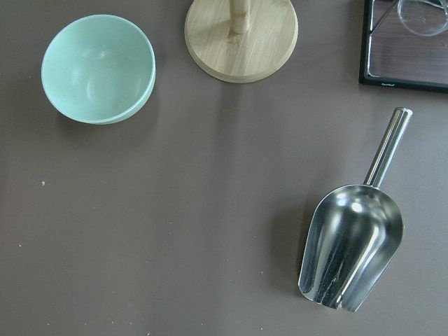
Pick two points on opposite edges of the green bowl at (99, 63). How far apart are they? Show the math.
Physical size ≈ 13.4 cm
Opposite edges: (41, 69), (155, 69)
Size in pixels = 155 - 41 = 114 px
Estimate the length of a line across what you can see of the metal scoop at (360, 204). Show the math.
Physical size ≈ 8.2 cm
Opposite edges: (332, 191), (403, 226)
Size in pixels = √((403 - 332)² + (226 - 191)²) = 79 px
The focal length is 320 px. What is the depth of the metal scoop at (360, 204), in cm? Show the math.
Distance = focal length · physical size / size in pixels = 320 · 8.2 / 79 = 33.2 cm
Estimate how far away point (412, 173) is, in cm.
39.7
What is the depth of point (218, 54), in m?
0.420
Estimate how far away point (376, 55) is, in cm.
41.7
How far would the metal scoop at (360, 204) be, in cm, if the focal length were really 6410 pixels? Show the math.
Distance = focal length · physical size / size in pixels = 6410 · 8.2 / 79 = 665.3 cm
